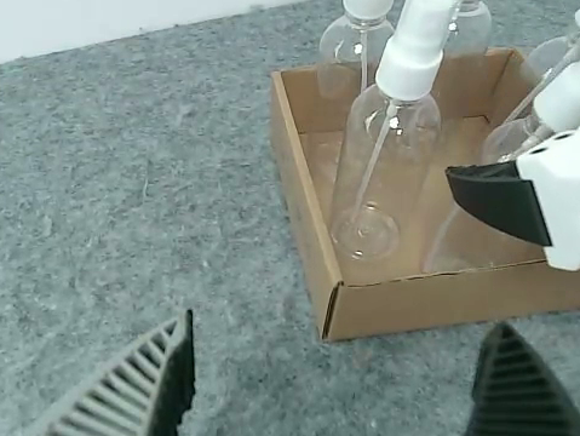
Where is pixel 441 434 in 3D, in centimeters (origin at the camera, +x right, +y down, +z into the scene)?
(6.2, 8.9, 22.7)

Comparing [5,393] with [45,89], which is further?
[45,89]

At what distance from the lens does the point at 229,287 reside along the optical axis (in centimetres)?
27.5

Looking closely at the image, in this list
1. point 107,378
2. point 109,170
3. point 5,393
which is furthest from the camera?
point 109,170

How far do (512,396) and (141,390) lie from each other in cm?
6.5

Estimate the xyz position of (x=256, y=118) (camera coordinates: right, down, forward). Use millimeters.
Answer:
(-23, -68, 373)

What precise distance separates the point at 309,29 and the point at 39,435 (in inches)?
16.03

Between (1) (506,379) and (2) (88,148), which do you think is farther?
(2) (88,148)

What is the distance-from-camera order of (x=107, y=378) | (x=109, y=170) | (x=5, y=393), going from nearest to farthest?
(x=107, y=378) < (x=5, y=393) < (x=109, y=170)

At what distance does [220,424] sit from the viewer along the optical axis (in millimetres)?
227

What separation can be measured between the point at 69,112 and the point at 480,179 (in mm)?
289

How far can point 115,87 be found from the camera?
394mm

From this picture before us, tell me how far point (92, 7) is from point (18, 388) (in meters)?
0.321

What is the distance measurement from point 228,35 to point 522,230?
0.322 m

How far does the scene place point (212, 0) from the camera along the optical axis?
474 mm

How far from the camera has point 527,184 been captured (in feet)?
0.566

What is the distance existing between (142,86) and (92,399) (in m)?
0.339

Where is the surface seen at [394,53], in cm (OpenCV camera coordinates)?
(4.2, -6.6, 22.6)

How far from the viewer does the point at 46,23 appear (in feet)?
1.424

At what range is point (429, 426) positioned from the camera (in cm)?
22.9

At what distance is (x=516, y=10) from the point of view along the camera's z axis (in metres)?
0.509

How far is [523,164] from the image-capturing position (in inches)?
6.81

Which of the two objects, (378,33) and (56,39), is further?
(56,39)
